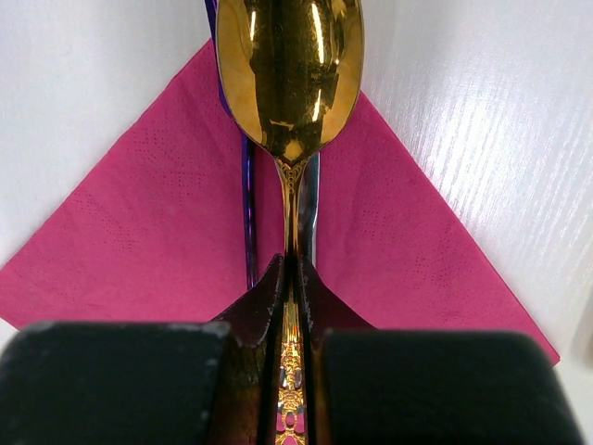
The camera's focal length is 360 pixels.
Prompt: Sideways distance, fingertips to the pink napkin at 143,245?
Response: 6.6 cm left.

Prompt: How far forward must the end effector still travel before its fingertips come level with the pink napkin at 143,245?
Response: 1.3 cm.

